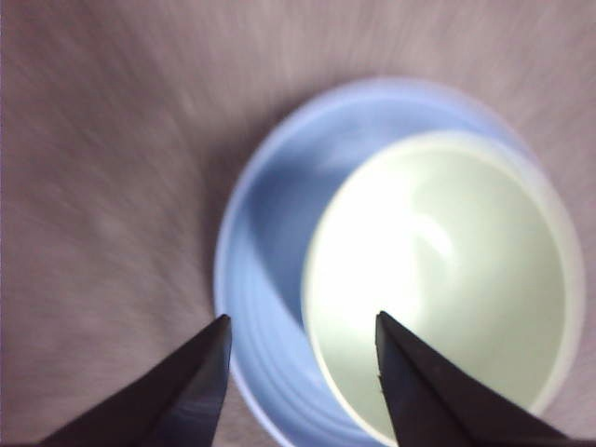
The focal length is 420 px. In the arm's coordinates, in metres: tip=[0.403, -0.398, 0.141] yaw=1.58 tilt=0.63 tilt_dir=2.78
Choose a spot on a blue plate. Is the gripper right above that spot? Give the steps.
Blue plate: pixel (303, 162)
Where the gripper would land: (259, 324)
Error right in the image ≈ 0.020 m
Error up in the image ≈ 0.084 m
Image right, in the arm's axes = (cos(yaw), sin(yaw)) = (cos(1.58), sin(1.58)) = (-0.009, 1.000)
Image up, in the arm's axes = (-sin(yaw), cos(yaw)) = (-1.000, -0.009)
Move = error right * image right + error up * image up = 0.020 * (-0.009, 1.000) + 0.084 * (-1.000, -0.009) = (-0.084, 0.019) m
Target = tip + move = (0.403, -0.398) + (-0.084, 0.019) = (0.319, -0.379) m
Distance to move = sqrt((-0.084)^2 + 0.019^2) = 0.086 m
Lined up (within 0.02 m)? 0.086 >= 0.02, so no
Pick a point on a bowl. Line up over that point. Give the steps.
Bowl: pixel (448, 235)
Where the gripper would land: (259, 324)
Error right in the image ≈ 0.110 m
Error up in the image ≈ 0.050 m
Image right, in the arm's axes = (cos(yaw), sin(yaw)) = (cos(1.58), sin(1.58)) = (-0.009, 1.000)
Image up, in the arm's axes = (-sin(yaw), cos(yaw)) = (-1.000, -0.009)
Move = error right * image right + error up * image up = 0.110 * (-0.009, 1.000) + 0.050 * (-1.000, -0.009) = (-0.051, 0.110) m
Target = tip + move = (0.403, -0.398) + (-0.051, 0.110) = (0.352, -0.288) m
Distance to move = sqrt((-0.051)^2 + 0.110^2) = 0.121 m
Lined up before moving (within 0.02 m)? 0.121 >= 0.02, so no
